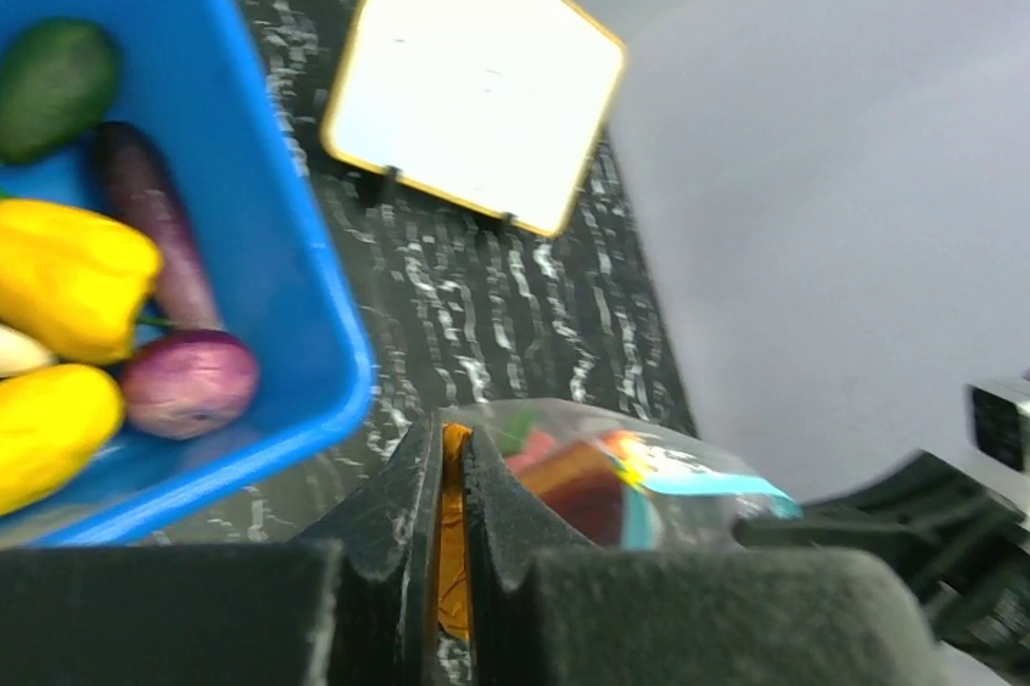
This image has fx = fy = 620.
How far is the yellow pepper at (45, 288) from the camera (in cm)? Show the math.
Physical size ≈ 6.9 cm
Opposite edges: (30, 335), (73, 209)
Size in pixels = √((73 − 30)² + (335 − 209)²) = 133 px
Distance from the camera = focal length × physical size ÷ size in pixels = 620 × 6.9 ÷ 133 = 32.2 cm
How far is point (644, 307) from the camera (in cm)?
83.7
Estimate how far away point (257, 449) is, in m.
0.29
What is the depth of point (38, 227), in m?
0.31
